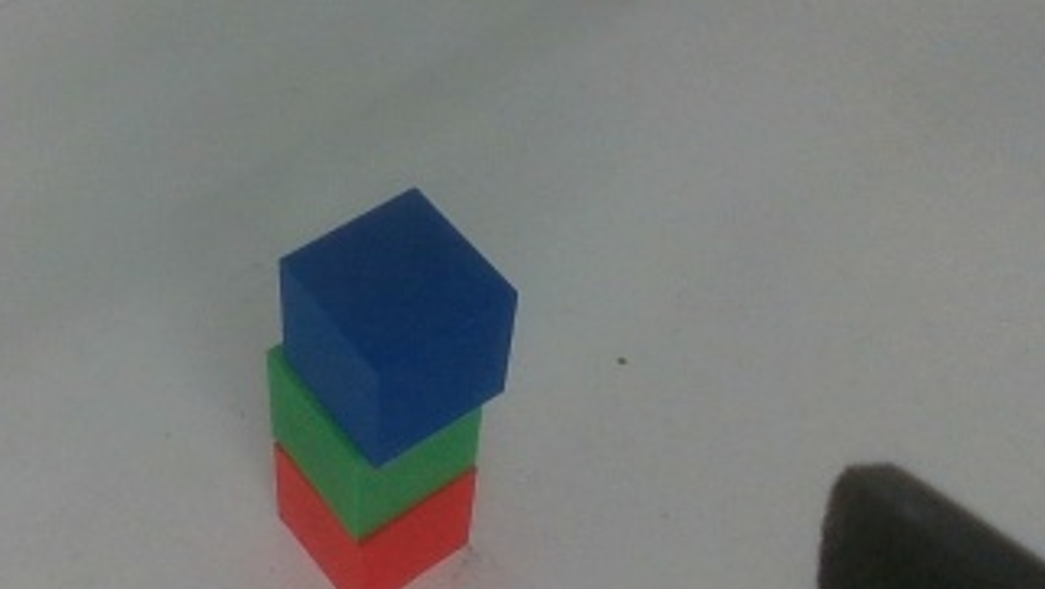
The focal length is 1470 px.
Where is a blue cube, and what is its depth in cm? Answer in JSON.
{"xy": [398, 307], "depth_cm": 41.6}
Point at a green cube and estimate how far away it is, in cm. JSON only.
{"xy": [369, 493], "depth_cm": 45.9}
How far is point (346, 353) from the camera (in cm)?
41.4
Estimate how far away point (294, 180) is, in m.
0.66
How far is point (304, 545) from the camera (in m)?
0.53
